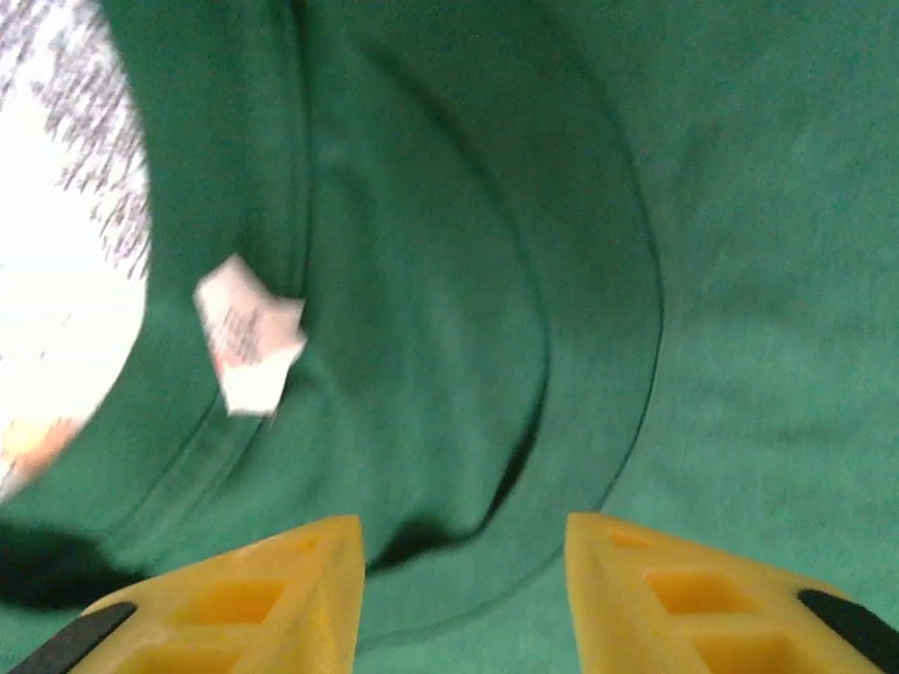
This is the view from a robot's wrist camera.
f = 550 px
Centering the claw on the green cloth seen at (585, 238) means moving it three centimetres to the right and four centimetres up.
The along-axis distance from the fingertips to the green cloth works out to four centimetres.
